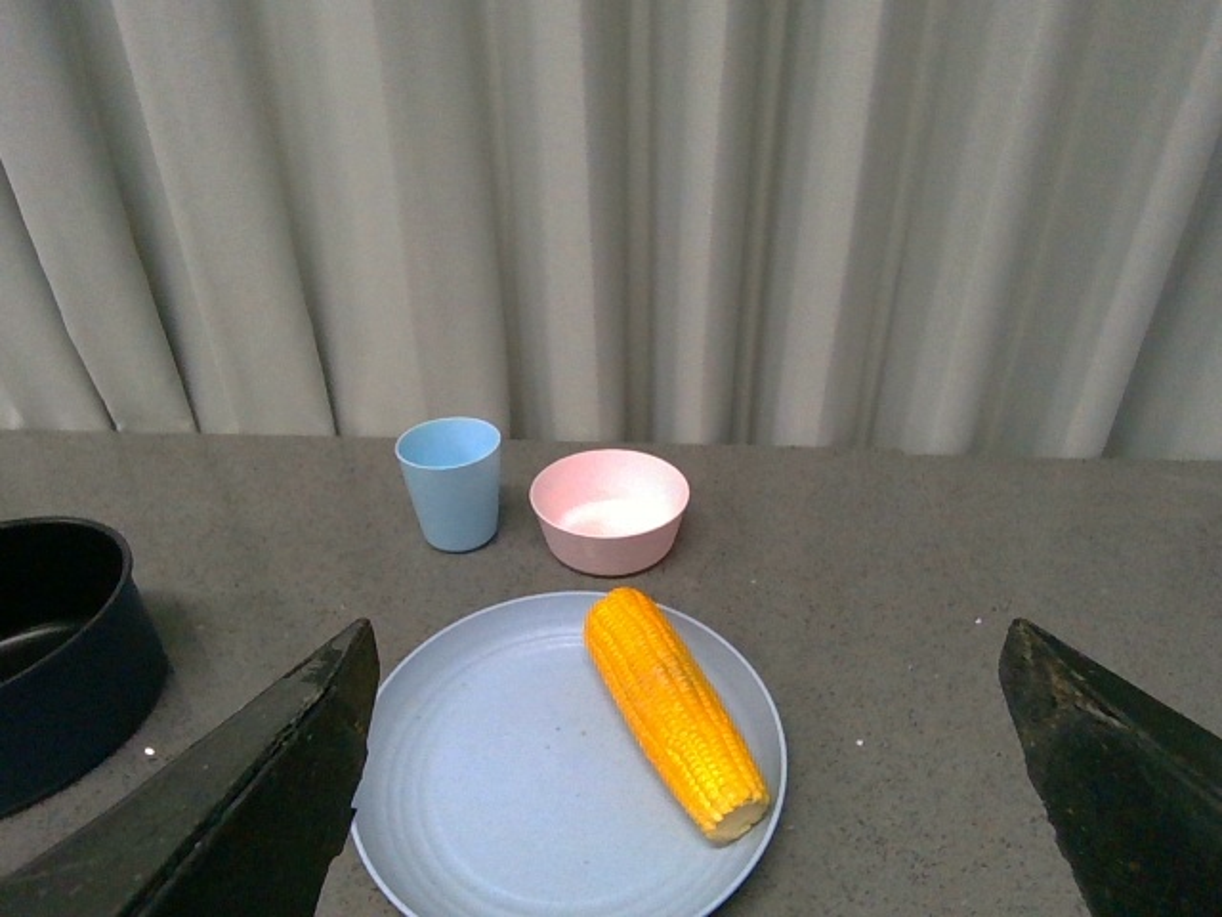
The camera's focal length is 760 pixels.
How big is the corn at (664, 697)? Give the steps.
Real size ≈ 15.0 cm
Endpoints: (605, 597), (745, 831)
Size in the image = √((745 - 605)² + (831 - 597)²) = 273 px
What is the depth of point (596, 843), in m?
0.370
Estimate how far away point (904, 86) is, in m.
0.586
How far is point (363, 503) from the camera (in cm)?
64.8
